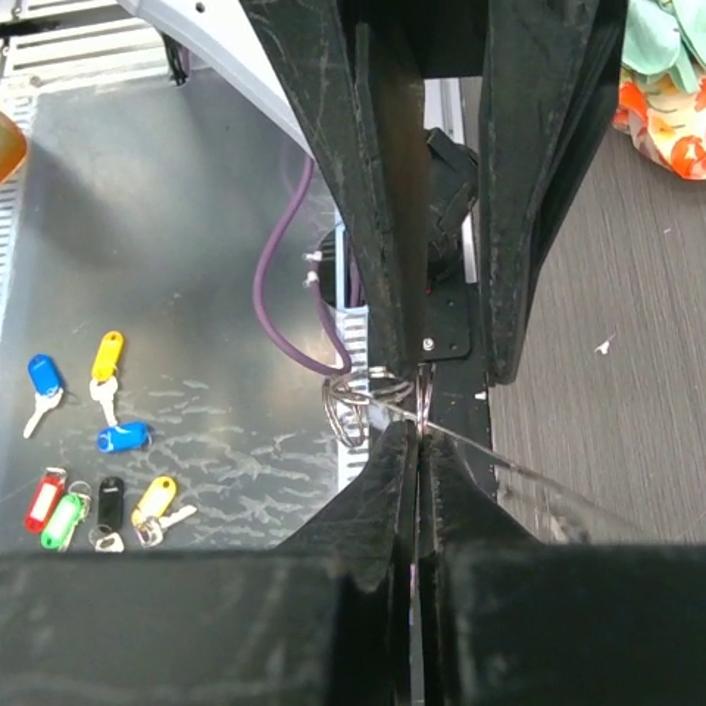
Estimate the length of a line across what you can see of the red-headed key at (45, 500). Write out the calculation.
Physical span ≈ 5.8 cm
Edges: (33, 533), (58, 468)
Apparent span = √((58 - 33)² + (533 - 468)²) = 70 px
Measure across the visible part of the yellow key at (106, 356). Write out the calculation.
Physical span ≈ 4.8 cm
Edges: (100, 381), (114, 331)
Apparent span = √((114 - 100)² + (381 - 331)²) = 52 px
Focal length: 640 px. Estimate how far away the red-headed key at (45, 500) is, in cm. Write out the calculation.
Distance = focal length × physical span / apparent span = 640 × 5.8 / 70 = 53.0 cm
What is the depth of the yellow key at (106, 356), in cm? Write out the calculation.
Distance = focal length × physical span / apparent span = 640 × 4.8 / 52 = 59.1 cm
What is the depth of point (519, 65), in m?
0.106
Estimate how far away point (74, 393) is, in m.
0.583
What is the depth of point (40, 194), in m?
0.656
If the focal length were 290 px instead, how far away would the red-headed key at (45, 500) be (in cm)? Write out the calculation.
Distance = focal length × physical span / apparent span = 290 × 5.8 / 70 = 24.0 cm
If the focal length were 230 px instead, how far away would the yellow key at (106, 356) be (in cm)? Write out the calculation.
Distance = focal length × physical span / apparent span = 230 × 4.8 / 52 = 21.2 cm
